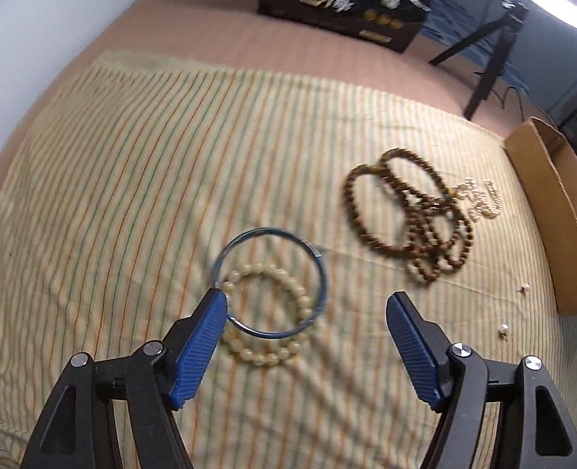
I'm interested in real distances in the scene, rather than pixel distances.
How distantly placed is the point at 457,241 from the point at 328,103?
0.170m

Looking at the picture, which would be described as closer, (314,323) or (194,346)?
(194,346)

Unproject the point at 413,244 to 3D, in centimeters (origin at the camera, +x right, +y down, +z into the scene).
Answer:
(9.0, 0.8, 18.4)

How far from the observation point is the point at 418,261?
0.180m

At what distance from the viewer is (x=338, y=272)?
17.5cm

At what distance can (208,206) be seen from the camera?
176mm

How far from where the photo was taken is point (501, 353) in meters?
0.169

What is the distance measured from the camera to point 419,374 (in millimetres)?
74

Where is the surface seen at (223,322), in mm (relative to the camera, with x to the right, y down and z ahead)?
(-29, 39, 113)

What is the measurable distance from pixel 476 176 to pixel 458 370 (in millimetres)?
256

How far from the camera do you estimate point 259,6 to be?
0.955ft

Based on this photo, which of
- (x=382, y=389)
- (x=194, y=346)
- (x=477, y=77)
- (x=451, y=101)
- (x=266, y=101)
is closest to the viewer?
(x=194, y=346)

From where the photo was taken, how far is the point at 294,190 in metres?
0.192

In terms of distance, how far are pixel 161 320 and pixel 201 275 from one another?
38mm

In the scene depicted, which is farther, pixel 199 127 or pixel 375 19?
pixel 375 19

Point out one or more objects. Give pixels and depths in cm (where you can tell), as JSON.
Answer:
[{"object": "pale bead bracelet", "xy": [265, 311]}, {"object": "cardboard box", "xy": [564, 218]}, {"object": "small pearl strand", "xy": [482, 198]}, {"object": "thin blue bangle", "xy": [269, 281]}, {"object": "striped cloth", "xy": [134, 173], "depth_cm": 17.5}]

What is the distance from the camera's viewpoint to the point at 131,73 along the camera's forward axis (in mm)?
210

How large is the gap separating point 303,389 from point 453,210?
18.9cm
